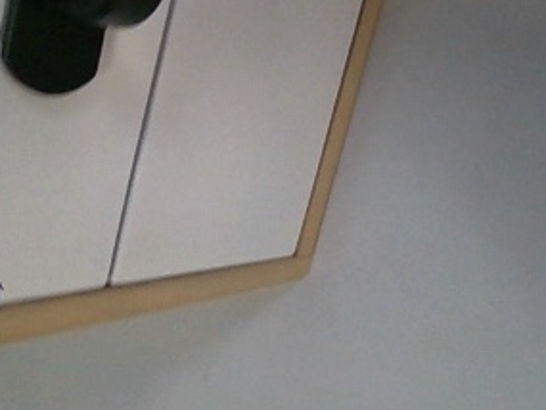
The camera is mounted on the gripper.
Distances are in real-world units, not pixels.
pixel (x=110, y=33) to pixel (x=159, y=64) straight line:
0.9 in
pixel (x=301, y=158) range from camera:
11.8 in
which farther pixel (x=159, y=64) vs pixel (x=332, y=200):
pixel (x=332, y=200)
